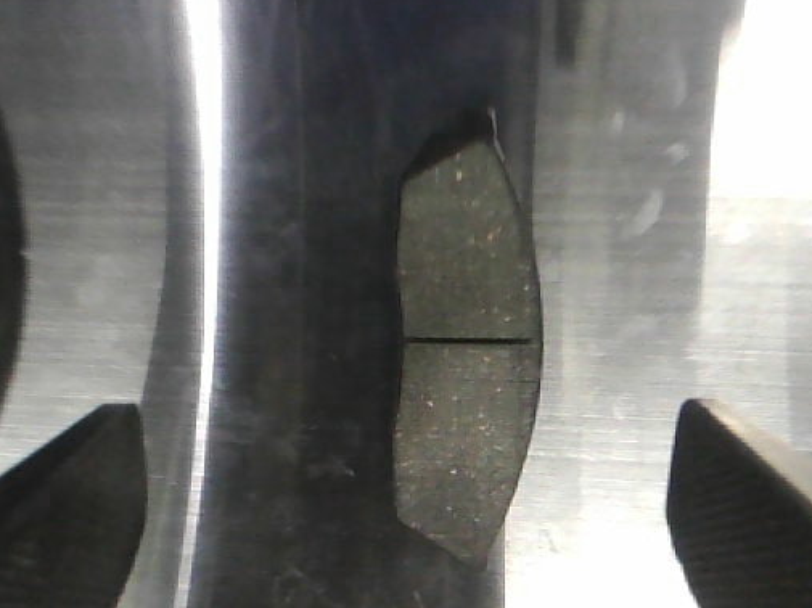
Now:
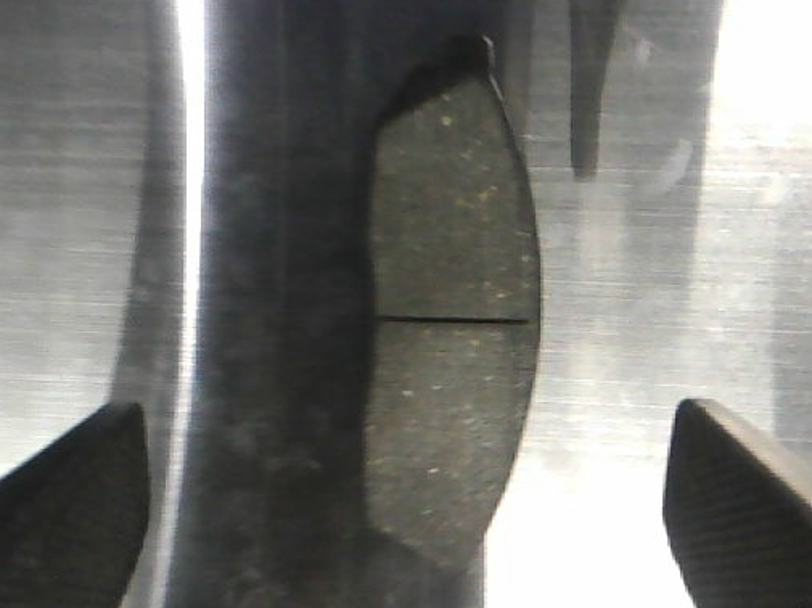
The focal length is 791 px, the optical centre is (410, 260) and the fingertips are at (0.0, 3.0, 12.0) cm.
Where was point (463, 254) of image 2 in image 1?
[475, 285]
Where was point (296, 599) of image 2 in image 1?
[334, 596]
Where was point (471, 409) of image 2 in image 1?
[485, 417]
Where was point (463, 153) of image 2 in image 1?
[473, 201]
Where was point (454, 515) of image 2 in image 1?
[472, 511]
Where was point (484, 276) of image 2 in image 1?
[493, 303]
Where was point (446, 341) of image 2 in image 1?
[462, 358]
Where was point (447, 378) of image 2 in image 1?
[464, 390]
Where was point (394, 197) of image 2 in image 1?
[417, 238]
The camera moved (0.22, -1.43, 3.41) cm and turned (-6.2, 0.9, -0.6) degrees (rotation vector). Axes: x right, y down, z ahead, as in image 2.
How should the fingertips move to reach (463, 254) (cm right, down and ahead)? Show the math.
Same point in image 1: (475, 285)
Lens distortion: small
With the camera's turn undone = (475, 285) rotated by (6.2, -0.9, 0.6) degrees = (463, 200)
Disparity in y = 200 - 254 = -54 px
Pixels from centre = 200 - 260 = -60 px
Depth = (focal length * move down - pixels from centre * move ahead) / disparity = (791 * (-1.43) - (-60) * 3.41) / (-54) = (-1131.13 - (-204.6)) / (-54) = -926.53 / (-54) = 17.2 cm
Right of the camera = (x - centre x) * depth / focal length = (463 - 410) * 17.2 / 791 = 1.2 cm
Down from the camera = (y - centre y) * depth / focal length = (254 - 260) * 17.2 / 791 = -0.1 cm
From the fingertips = (right, down, depth) - fingertips = (1.2, -0.1, 17.2) - (0.0, 3.0, 12.0) = (1.2, -3.1, 5.2) cm
Between the fingers? no
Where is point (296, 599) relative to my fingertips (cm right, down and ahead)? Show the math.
Same point in image 1: (334, 596)
Lens distortion: small
With the camera's turn undone = (334, 596) rotated by (6.2, -0.9, 0.6) degrees = (322, 499)
Disparity in y = 499 - 599 = -100 px
Pixels from centre = 499 - 260 = 239 px
Depth = (focal length * move down - pixels from centre * move ahead) / disparity = (791 * (-1.43) - 239 * 3.41) / (-100) = (-1131.13 - 814.99) / (-100) = -1946.12 / (-100) = 19.5 cm
Right of the camera = (x - centre x) * depth / focal length = (296 - 410) * 19.5 / 791 = -2.8 cm
Down from the camera = (y - centre y) * depth / focal length = (599 - 260) * 19.5 / 791 = 8.4 cm
From the fingertips = (right, down, depth) - fingertips = (-2.8, 8.4, 19.5) - (0.0, 3.0, 12.0) = (-2.8, 5.4, 7.5) cm
Between the fingers? no
